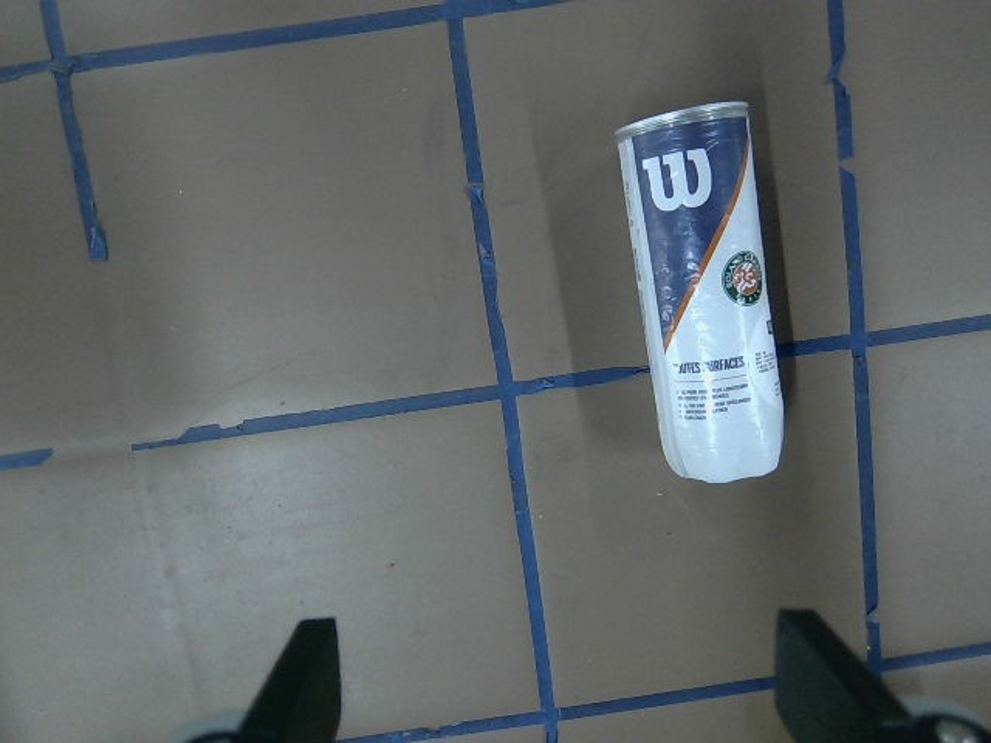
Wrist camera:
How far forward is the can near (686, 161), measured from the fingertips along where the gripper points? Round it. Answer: 0.24 m
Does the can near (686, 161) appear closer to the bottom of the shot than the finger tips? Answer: no
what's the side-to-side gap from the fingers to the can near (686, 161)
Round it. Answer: right 0.09 m
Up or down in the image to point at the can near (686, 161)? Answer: up
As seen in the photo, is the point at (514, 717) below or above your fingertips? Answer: below
